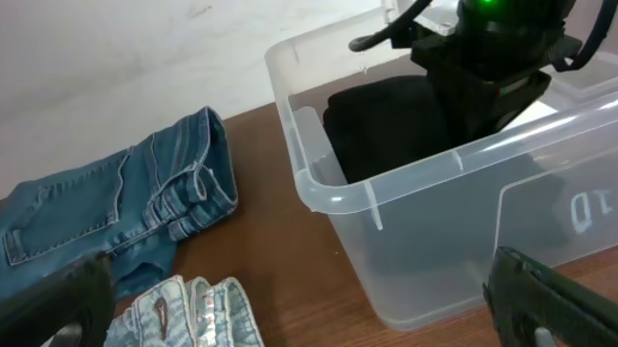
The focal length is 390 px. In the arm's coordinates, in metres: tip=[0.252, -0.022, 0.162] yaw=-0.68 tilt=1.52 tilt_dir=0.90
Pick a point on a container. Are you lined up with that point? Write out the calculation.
Container: pixel (564, 186)
Where the gripper would land if lowered vertically: below the picture
Error right in the picture ≈ 0.120 m
Error up in the picture ≈ 0.101 m
Picture right, in the arm's axes = (cos(yaw), sin(yaw)) = (cos(-0.68), sin(-0.68)) = (0.778, -0.629)
Picture up, in the arm's axes = (-sin(yaw), cos(yaw)) = (0.629, 0.778)
Move = error right × picture right + error up × picture up = 0.120 × (0.778, -0.629) + 0.101 × (0.629, 0.778) = (0.157, 0.003) m
New position = tip + move = (0.252, -0.022) + (0.157, 0.003) = (0.409, -0.019) m
Length of the move = √(0.157² + 0.003²) = 0.157 m
Lined up (within 0.02 m)? 0.157 ≥ 0.02, so no
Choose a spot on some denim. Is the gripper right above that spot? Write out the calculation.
Denim: pixel (124, 205)
Where the gripper would land if lowered vertically: below the picture
Error right in the picture ≈ -0.236 m
Error up in the picture ≈ 0.252 m
Picture right, in the arm's axes = (cos(yaw), sin(yaw)) = (cos(-0.68), sin(-0.68)) = (0.778, -0.629)
Picture up, in the arm's axes = (-sin(yaw), cos(yaw)) = (0.629, 0.778)
Move = error right × picture right + error up × picture up = -0.236 × (0.778, -0.629) + 0.252 × (0.629, 0.778) = (-0.025, 0.345) m
New position = tip + move = (0.252, -0.022) + (-0.025, 0.345) = (0.227, 0.323) m
Length of the move = √((-0.025)² + 0.345²) = 0.346 m
Lined up (within 0.02 m)? 0.346 ≥ 0.02, so no
